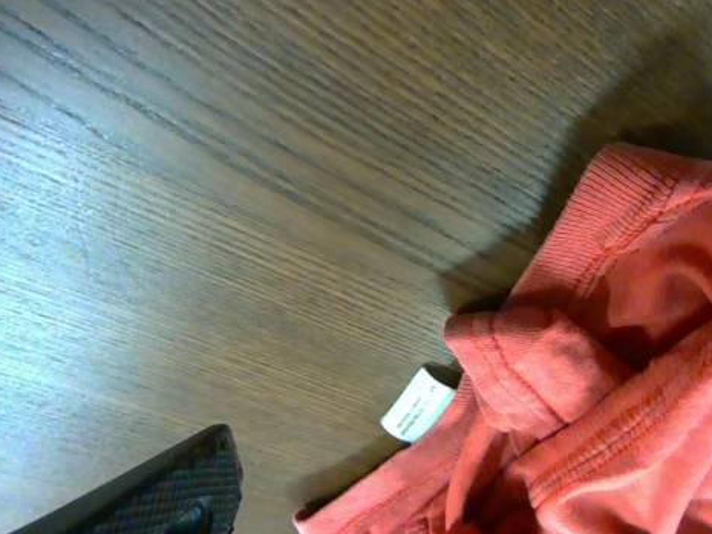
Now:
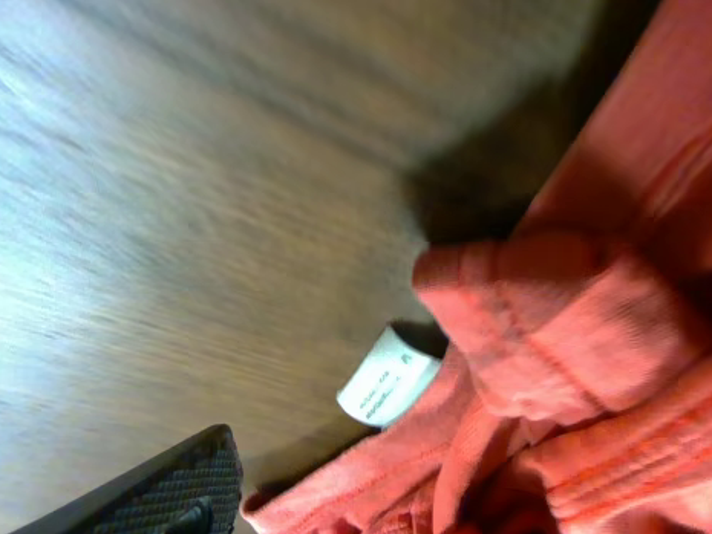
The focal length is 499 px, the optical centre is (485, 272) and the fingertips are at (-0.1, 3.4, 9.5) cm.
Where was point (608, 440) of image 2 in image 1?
[566, 441]
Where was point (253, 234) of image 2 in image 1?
[347, 306]
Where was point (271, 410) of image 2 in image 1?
[332, 432]
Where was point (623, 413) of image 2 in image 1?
[573, 423]
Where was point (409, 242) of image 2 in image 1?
[441, 313]
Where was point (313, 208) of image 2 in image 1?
[385, 292]
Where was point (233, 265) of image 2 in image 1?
[331, 325]
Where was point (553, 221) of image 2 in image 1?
[523, 300]
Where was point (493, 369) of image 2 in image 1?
[490, 390]
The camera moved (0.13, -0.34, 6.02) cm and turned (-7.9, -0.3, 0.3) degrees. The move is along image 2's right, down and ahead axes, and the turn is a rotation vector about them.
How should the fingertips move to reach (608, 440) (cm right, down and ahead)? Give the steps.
Same point in image 1: (566, 441)
Lens distortion: small
With the camera's turn undone = (566, 441) rotated by (7.9, 0.3, -0.3) degrees = (566, 367)
Shift in y = 367 - 440 = -73 px
Pixels from centre = 367 - 272 = 95 px
Depth = (focal length * move down - pixels from centre * move ahead) / shift = (499 * (-0.34) - 95 * 6.02) / (-73) = (-169.66 - 571.9) / (-73) = -741.56 / (-73) = 10.2 cm
Right of the camera = (x - centre x) * depth / focal length = (608 - 485) * 10.2 / 499 = 2.5 cm
Down from the camera = (y - centre y) * depth / focal length = (440 - 272) * 10.2 / 499 = 3.4 cm
From the fingertips = (right, down, depth) - fingertips = (2.5, 3.4, 10.2) - (-0.1, 3.4, 9.5) = (2.6, 0.0, 0.7) cm
Between the fingers? maybe
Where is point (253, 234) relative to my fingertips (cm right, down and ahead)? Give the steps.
Same point in image 1: (347, 306)
Lens distortion: small
With the camera's turn undone = (347, 306) rotated by (7.9, 0.3, -0.3) degrees = (350, 238)
Shift in x = 350 - 253 = 97 px
Pixels from centre = 350 - 485 = -135 px
Depth = (focal length * move right - pixels from centre * move ahead) / shift = (499 * 0.13 - (-135) * 6.02) / 97 = (64.87 - (-812.7)) / 97 = 877.57 / 97 = 9.0 cm
Right of the camera = (x - centre x) * depth / focal length = (253 - 485) * 9.0 / 499 = -4.2 cm
Down from the camera = (y - centre y) * depth / focal length = (234 - 272) * 9.0 / 499 = -0.7 cm
From the fingertips = (right, down, depth) - fingertips = (-4.2, -0.7, 9.0) - (-0.1, 3.4, 9.5) = (-4.1, -4.1, -0.5) cm
Between the fingers? no
